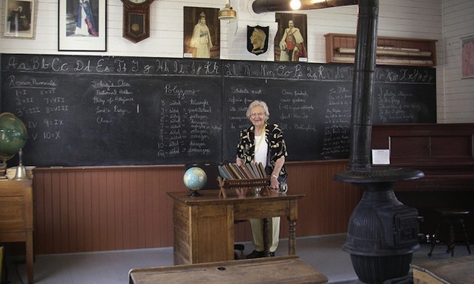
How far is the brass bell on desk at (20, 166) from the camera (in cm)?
512.9
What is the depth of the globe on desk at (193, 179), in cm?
491.4
